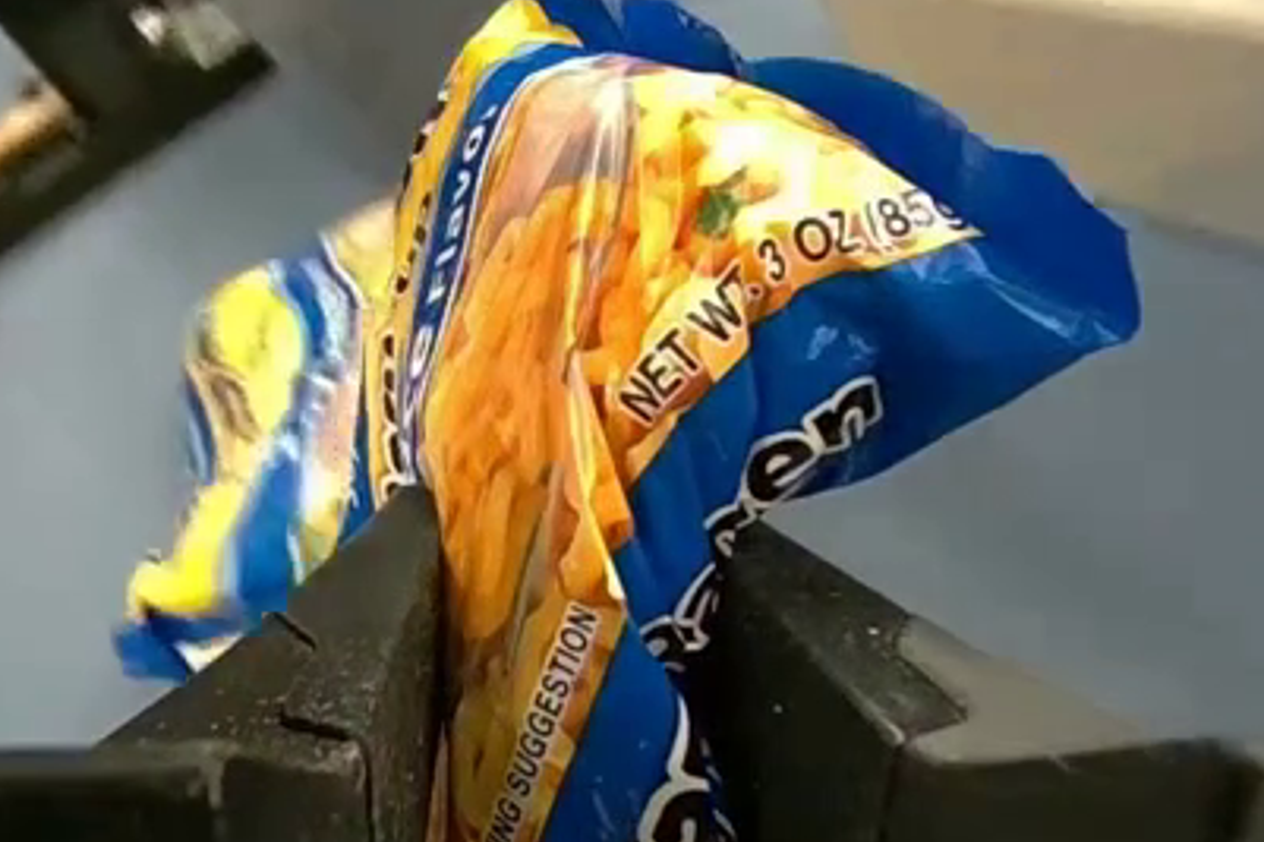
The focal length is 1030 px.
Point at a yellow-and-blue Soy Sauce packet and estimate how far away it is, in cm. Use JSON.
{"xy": [736, 275], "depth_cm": 8.2}
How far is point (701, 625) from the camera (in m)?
0.088
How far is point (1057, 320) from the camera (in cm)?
8.2
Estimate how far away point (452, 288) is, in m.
0.103
